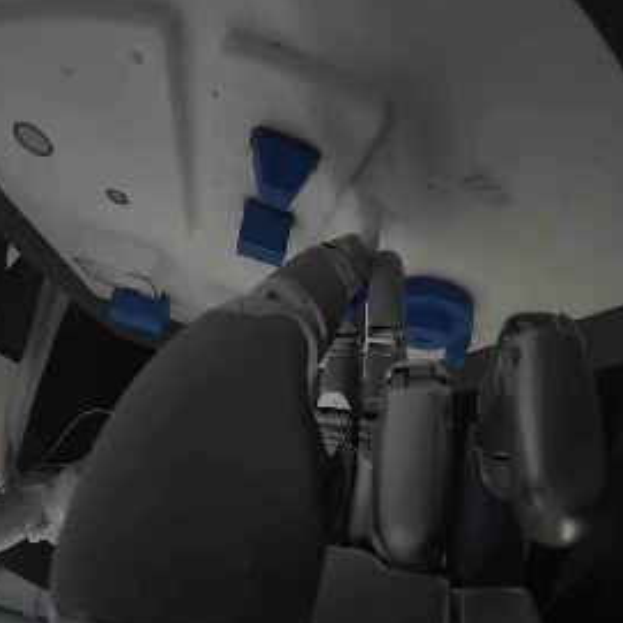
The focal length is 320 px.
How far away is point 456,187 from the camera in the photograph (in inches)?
4.53

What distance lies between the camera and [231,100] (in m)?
0.092

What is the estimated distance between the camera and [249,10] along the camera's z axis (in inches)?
2.94

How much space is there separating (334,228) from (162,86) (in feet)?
0.313

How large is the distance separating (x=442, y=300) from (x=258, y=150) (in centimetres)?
12.0

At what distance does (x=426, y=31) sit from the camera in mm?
71

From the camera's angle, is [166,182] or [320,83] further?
[166,182]

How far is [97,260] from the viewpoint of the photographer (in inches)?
7.97

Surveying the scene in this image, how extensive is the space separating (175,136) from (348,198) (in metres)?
0.075

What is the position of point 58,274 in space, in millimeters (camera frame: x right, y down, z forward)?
(-353, -52, 354)

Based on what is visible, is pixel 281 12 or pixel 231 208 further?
pixel 231 208

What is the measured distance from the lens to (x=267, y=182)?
98mm

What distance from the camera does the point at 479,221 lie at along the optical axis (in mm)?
126

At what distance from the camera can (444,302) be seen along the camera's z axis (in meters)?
0.170

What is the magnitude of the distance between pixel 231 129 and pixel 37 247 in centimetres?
33.6

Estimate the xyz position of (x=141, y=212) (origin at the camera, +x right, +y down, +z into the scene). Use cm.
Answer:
(-9.4, -4.7, 15.9)

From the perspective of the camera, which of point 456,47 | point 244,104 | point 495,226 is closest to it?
point 456,47

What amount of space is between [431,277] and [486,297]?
0.128 ft

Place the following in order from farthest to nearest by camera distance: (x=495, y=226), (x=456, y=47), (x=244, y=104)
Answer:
(x=495, y=226) > (x=244, y=104) > (x=456, y=47)

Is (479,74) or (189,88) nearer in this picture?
(479,74)

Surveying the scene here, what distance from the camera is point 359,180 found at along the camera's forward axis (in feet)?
0.414

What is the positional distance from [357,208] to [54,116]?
0.455 ft

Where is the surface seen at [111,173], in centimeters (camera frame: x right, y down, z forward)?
(-9.6, -5.7, 13.1)
